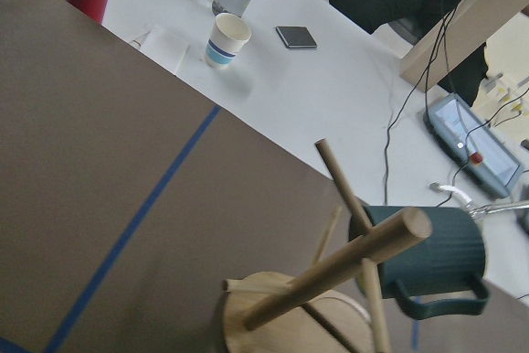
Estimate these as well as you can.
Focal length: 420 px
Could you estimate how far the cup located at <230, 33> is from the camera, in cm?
79.5 centimetres
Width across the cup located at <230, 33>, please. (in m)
0.061 metres
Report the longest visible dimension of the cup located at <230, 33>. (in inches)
4.1 inches
